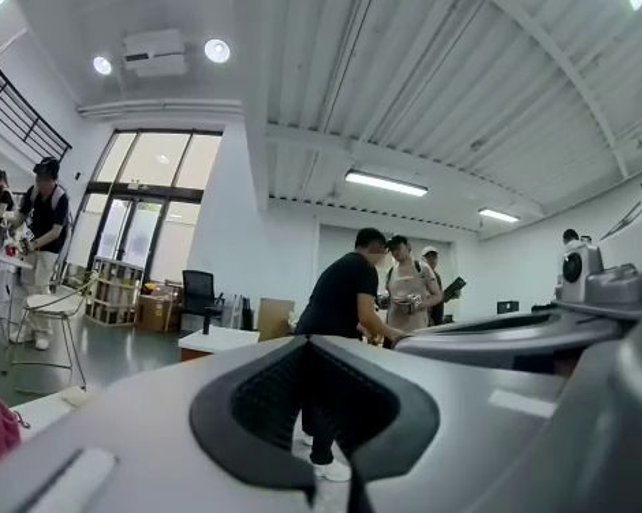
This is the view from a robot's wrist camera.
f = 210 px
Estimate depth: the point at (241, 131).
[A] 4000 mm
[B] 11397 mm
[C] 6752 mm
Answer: A
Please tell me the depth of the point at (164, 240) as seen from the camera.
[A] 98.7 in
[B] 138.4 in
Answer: B
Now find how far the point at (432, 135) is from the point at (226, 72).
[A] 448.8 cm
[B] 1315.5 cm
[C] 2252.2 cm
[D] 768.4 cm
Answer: A
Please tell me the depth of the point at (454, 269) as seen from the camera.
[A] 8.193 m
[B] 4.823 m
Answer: B
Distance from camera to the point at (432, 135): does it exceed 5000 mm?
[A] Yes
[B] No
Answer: B
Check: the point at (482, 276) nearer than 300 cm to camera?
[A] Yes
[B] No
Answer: B
